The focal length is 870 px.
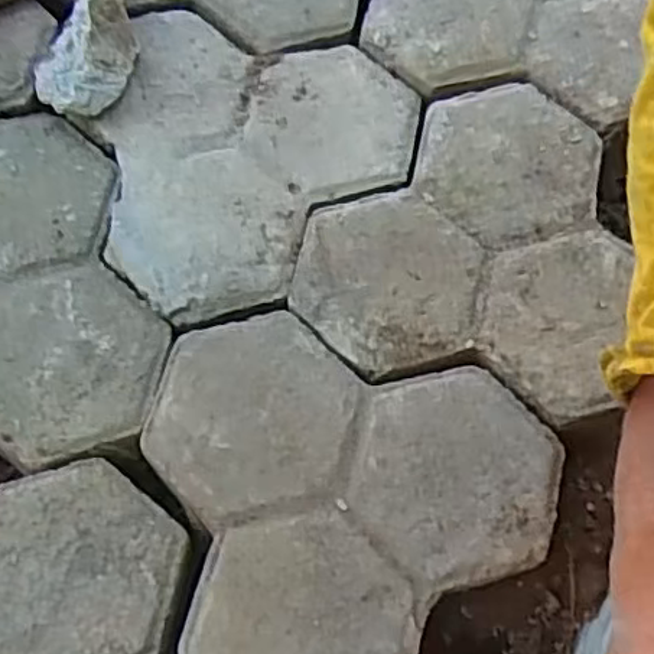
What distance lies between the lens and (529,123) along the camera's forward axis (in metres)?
0.482

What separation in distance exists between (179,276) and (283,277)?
0.175 feet

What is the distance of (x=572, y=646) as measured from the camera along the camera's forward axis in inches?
16.92

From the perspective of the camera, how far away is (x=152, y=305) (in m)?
0.437

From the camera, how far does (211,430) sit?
1.329ft

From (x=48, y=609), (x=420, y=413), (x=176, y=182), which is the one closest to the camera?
(x=48, y=609)

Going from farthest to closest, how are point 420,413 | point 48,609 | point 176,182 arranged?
point 176,182
point 420,413
point 48,609

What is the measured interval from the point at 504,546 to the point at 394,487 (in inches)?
2.21

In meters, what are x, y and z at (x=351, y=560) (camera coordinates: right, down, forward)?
(0.011, 0.106, 0.388)

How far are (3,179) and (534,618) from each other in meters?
0.357

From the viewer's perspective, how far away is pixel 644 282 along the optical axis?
12.63 inches

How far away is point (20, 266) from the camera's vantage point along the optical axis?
1.439 ft

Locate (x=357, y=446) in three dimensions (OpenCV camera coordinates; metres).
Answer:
(0.014, 0.057, 0.408)

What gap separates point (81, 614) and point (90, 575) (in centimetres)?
1.7

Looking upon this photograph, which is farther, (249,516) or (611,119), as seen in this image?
(611,119)

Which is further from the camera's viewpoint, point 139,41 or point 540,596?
point 139,41

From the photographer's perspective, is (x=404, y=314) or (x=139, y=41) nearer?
(x=404, y=314)

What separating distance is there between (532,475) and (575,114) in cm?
20.8

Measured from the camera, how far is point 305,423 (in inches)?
16.13

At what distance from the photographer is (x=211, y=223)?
1.498 ft

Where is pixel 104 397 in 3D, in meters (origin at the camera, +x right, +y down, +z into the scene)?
(-0.107, 0.034, 0.415)

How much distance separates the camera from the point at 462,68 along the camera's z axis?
1.629 feet

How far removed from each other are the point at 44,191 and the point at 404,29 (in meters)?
0.224
